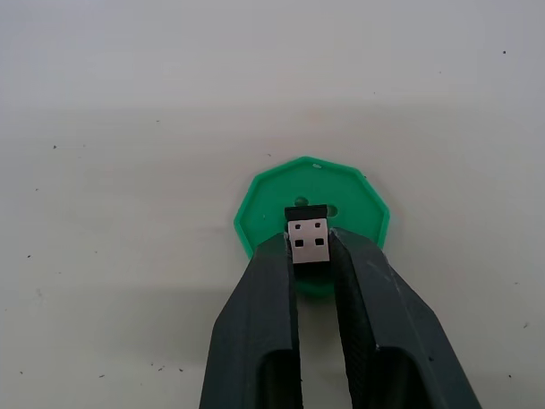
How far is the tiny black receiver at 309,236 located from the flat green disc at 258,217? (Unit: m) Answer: 0.02
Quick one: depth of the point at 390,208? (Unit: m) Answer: 0.12
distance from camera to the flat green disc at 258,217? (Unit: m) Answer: 0.12
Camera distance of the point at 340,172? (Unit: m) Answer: 0.12
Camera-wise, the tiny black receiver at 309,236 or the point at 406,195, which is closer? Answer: tiny black receiver at 309,236
